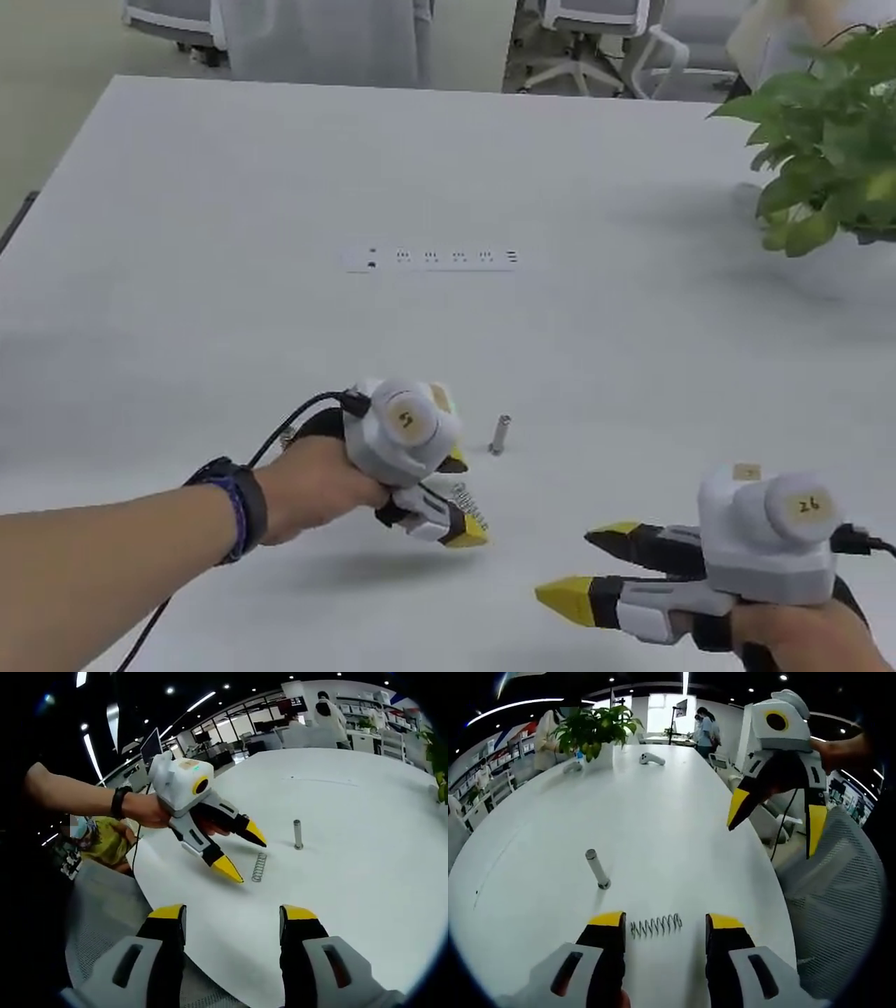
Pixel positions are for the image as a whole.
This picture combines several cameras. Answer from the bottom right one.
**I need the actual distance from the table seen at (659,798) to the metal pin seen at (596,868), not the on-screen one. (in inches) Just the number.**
9.9

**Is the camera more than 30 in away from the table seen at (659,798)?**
No

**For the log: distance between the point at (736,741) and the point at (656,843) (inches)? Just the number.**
211.2

